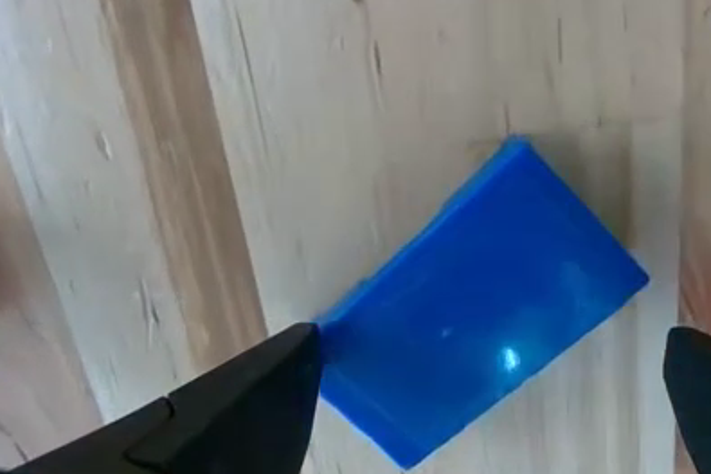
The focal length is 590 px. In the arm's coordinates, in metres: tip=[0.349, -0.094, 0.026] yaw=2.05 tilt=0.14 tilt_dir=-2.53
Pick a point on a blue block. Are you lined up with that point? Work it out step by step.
Blue block: pixel (479, 300)
Spot straight below the gripper: (493, 362)
Error right in the picture ≈ -0.003 m
Error up in the picture ≈ 0.013 m
Picture right, in the arm's axes = (cos(yaw), sin(yaw)) = (cos(2.05), sin(2.05)) = (-0.461, 0.887)
Picture up, in the arm's axes = (-sin(yaw), cos(yaw)) = (-0.887, -0.461)
Move = error right · picture right + error up · picture up = -0.003 · (-0.461, 0.887) + 0.013 · (-0.887, -0.461) = (-0.010, -0.009) m
New position = tip + move = (0.349, -0.094) + (-0.010, -0.009) = (0.339, -0.103) m
Distance to move = √((-0.010)² + (-0.009)²) = 0.013 m
Lined up (within 0.02 m)? 0.013 < 0.02, so yes
